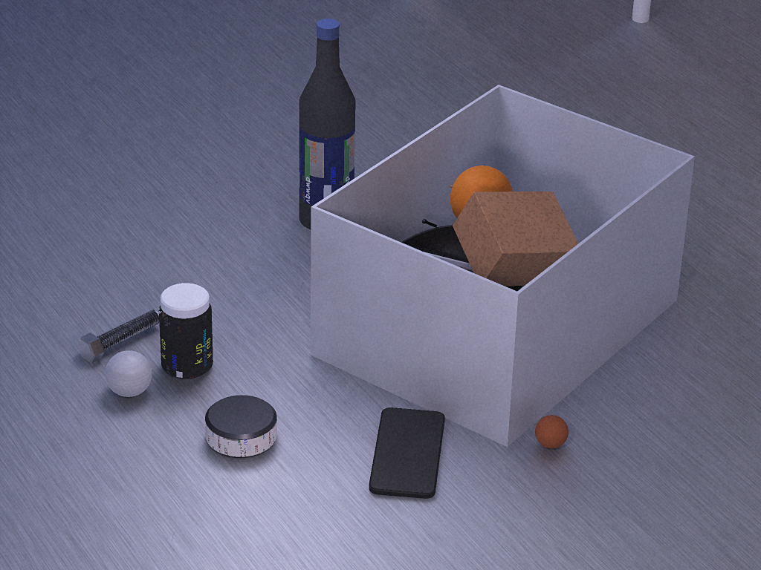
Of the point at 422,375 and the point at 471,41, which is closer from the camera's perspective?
the point at 422,375

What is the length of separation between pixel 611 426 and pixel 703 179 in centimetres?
61.9

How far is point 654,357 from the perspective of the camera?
261.6 cm

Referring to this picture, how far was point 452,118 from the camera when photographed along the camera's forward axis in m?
2.673

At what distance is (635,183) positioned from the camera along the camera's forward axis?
105.31 inches

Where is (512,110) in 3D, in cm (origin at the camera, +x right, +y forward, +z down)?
(17.6, 274.9, -23.3)

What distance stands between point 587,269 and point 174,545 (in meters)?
0.592

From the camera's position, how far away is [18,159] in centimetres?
299.0

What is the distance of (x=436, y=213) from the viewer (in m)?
2.729

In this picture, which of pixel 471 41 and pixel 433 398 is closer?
pixel 433 398

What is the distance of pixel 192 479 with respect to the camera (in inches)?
94.25

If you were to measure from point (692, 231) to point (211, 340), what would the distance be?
73.1cm

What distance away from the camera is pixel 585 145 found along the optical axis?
106.20 inches

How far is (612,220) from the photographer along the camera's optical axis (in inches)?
97.27

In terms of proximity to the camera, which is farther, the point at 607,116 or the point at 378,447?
the point at 607,116

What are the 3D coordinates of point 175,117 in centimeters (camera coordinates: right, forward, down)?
(-30.8, 310.4, -25.2)

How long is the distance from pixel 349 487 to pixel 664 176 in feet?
1.980
